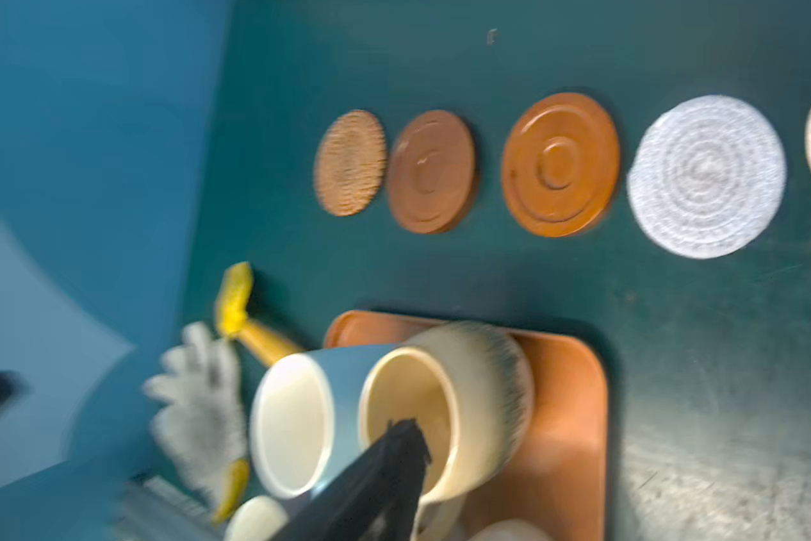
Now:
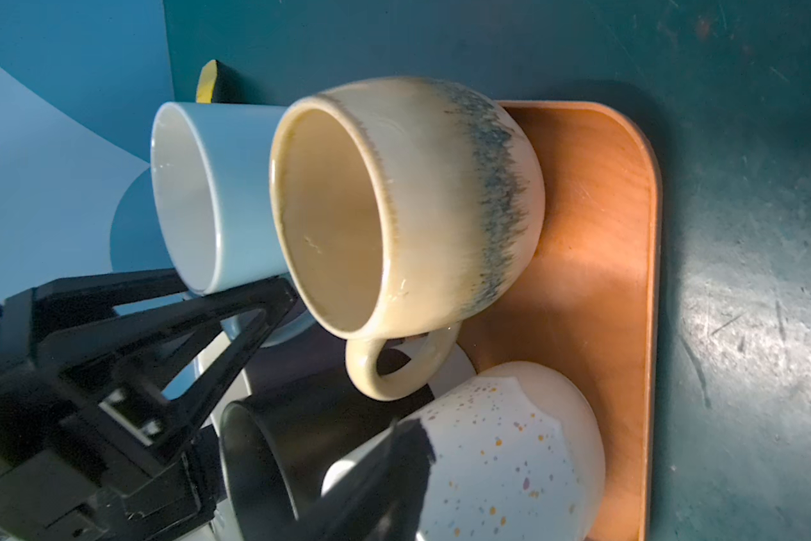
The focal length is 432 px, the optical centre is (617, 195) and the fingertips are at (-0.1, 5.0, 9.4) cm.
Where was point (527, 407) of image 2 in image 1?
out of view
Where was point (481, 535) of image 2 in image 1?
out of view
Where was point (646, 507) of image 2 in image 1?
out of view
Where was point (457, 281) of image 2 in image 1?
[485, 459]
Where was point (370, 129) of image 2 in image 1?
[448, 368]
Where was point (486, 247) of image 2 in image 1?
[503, 434]
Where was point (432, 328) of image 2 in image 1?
[465, 492]
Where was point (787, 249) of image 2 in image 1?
[679, 427]
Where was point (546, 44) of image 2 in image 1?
[538, 294]
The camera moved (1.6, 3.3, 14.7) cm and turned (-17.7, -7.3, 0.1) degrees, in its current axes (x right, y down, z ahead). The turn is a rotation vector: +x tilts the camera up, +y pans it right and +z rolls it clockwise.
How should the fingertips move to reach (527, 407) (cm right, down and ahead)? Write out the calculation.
Same point in image 1: out of view, so can't triangulate
Estimated depth ≈ 18.9 cm
Right of the camera ≈ -3.9 cm
Down from the camera ≈ 8.7 cm
Offset = (right, down, depth) - fingertips = (-3.9, 8.7, 18.9) - (-0.1, 5.0, 9.4) = (-3.8, 3.7, 9.5) cm
Is that point where the fingertips would close? no
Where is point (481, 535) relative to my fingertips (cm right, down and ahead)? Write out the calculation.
Same point in image 1: out of view, so can't triangulate
Estimated depth ≈ 14.7 cm
Right of the camera ≈ -4.7 cm
Down from the camera ≈ 10.9 cm
Offset = (right, down, depth) - fingertips = (-4.7, 10.9, 14.7) - (-0.1, 5.0, 9.4) = (-4.6, 5.9, 5.3) cm
Is that point where the fingertips would close? no
